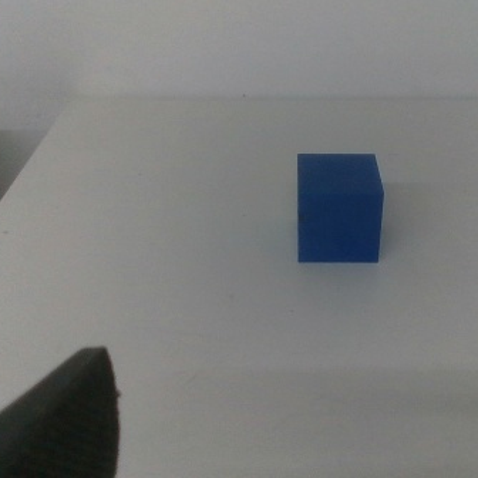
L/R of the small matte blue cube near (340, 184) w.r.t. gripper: right
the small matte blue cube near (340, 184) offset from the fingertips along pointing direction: 25.8 cm
